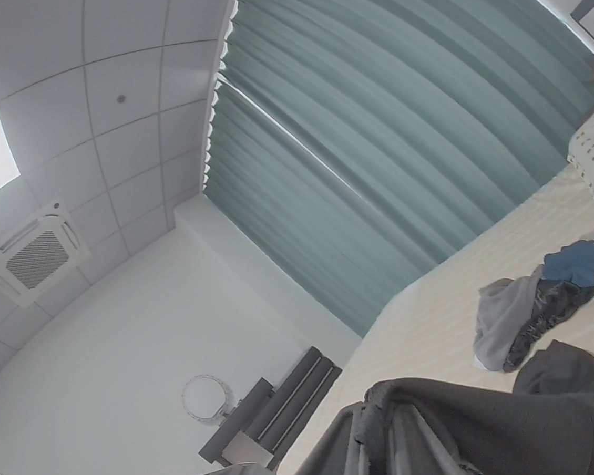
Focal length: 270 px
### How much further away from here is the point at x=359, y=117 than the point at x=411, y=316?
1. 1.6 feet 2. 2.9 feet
1

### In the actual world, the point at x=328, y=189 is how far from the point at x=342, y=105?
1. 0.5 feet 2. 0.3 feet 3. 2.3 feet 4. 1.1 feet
3

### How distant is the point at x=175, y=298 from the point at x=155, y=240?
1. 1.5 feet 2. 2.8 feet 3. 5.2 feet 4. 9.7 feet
2

